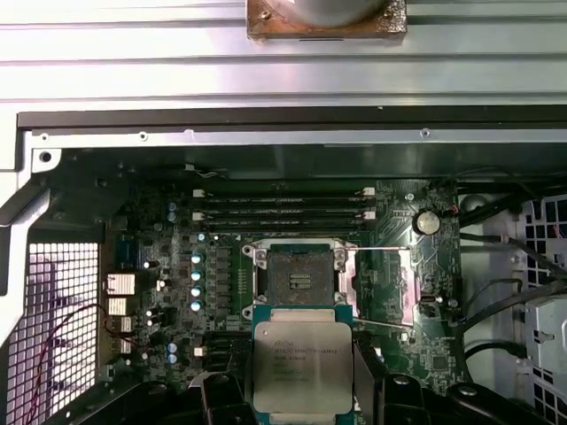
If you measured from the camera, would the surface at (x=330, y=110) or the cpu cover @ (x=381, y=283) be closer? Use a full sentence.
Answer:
Of the surface at (x=330, y=110) and the cpu cover @ (x=381, y=283), the camera is closer to the surface at (x=330, y=110).
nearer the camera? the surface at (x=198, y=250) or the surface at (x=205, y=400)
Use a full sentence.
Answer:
Of the surface at (x=205, y=400) and the surface at (x=198, y=250), the one nearer the lens is the surface at (x=205, y=400).
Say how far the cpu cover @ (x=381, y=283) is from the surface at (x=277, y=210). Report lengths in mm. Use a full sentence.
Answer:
The distance from the cpu cover @ (x=381, y=283) to the surface at (x=277, y=210) is 112 mm.
